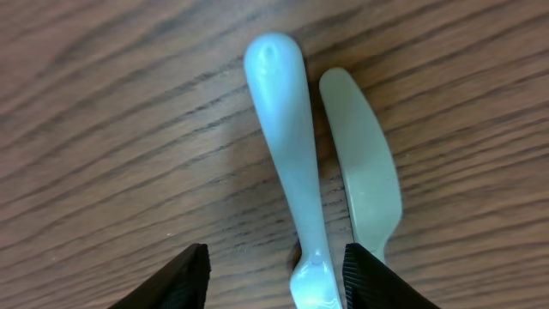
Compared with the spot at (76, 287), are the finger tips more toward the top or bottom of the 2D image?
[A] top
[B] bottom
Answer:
[A] top
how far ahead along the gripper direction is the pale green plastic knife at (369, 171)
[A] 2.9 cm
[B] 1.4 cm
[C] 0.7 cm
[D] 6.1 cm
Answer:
[A] 2.9 cm
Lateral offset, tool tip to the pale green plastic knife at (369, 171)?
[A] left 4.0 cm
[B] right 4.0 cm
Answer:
[B] right 4.0 cm
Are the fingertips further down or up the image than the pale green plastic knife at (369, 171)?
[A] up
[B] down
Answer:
[B] down
